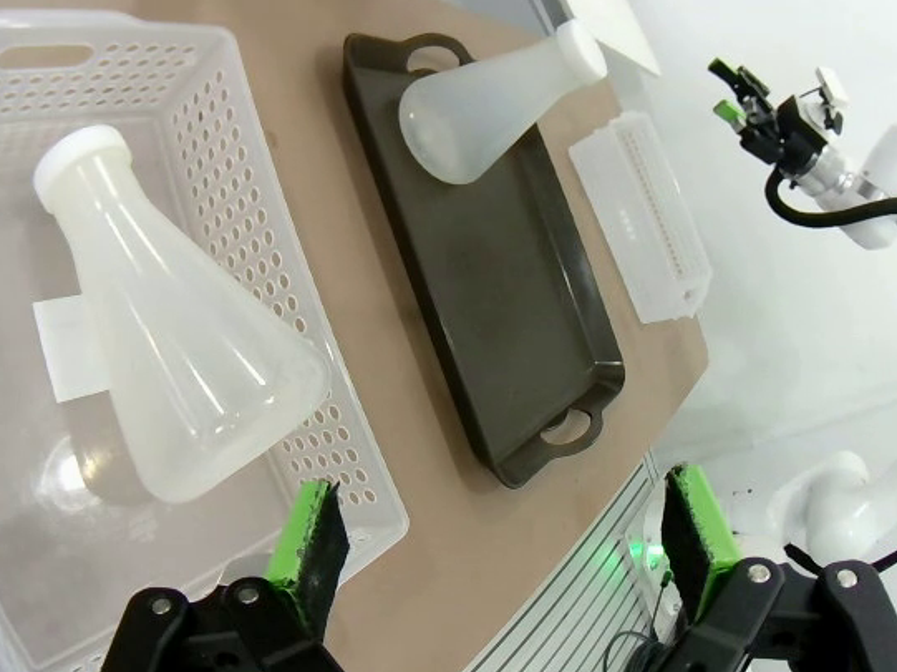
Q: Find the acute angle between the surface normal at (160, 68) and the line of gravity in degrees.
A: 84
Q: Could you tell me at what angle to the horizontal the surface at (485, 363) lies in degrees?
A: 1
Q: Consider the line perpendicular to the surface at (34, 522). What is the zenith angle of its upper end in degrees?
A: 1
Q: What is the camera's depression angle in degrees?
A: 38
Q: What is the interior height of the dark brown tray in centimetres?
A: 2.2
